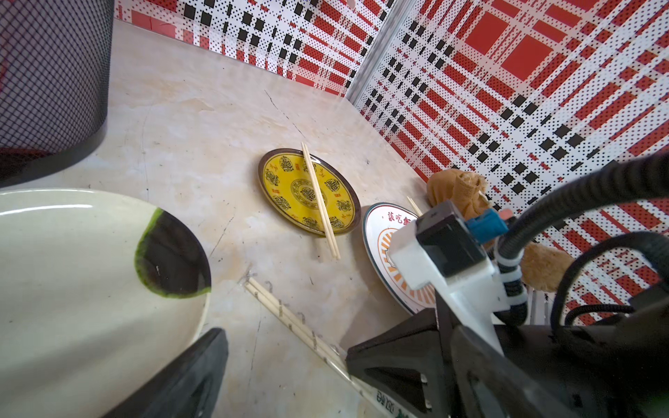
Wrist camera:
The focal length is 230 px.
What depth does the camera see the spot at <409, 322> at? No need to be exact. 19 cm
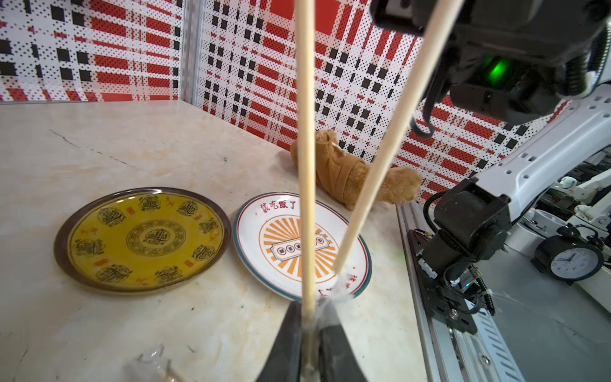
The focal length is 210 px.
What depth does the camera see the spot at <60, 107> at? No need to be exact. 40 cm
